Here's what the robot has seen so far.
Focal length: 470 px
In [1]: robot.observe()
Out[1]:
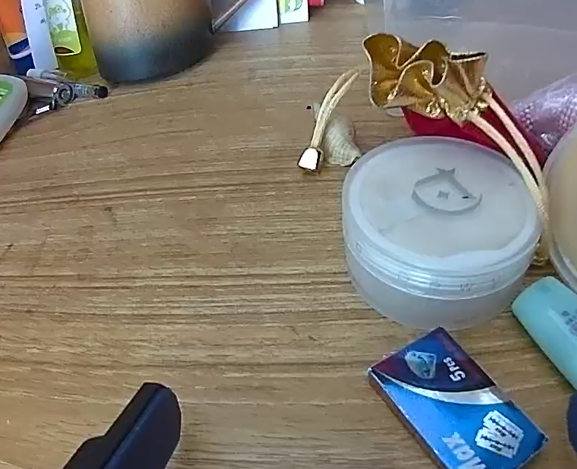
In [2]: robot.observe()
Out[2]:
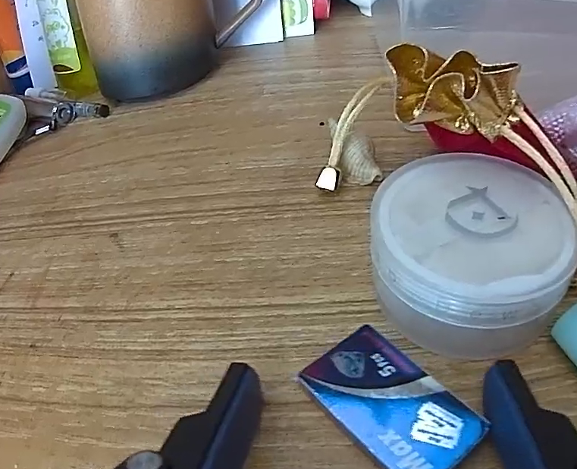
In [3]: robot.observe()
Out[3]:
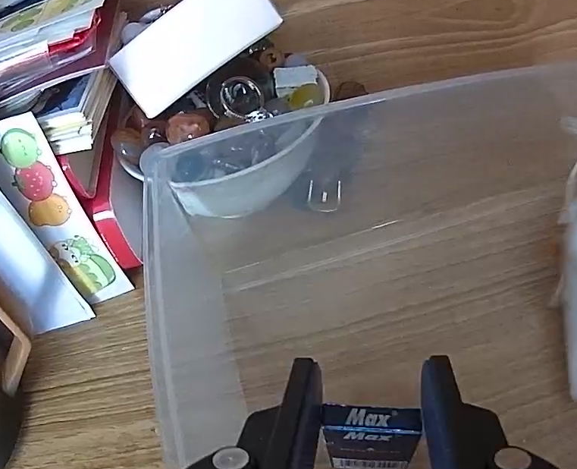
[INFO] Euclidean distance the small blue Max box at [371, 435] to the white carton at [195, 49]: 16.0 centimetres
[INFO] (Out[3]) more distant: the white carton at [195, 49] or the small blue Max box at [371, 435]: the white carton
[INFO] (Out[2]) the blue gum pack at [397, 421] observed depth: 11.0 centimetres
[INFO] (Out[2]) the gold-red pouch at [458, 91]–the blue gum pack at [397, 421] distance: 9.6 centimetres
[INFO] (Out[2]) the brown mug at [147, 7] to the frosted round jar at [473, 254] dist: 22.6 centimetres
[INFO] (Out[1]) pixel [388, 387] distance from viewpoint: 12.1 centimetres
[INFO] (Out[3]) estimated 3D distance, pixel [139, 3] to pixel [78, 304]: 16.2 centimetres
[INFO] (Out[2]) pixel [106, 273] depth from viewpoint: 17.4 centimetres
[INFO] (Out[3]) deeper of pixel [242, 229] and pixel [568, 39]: pixel [568, 39]
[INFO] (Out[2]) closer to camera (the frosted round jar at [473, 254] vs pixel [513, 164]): the frosted round jar at [473, 254]
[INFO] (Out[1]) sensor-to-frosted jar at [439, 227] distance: 12.8 centimetres
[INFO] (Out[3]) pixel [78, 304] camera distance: 21.2 centimetres
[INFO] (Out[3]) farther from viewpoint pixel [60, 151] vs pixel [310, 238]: pixel [310, 238]
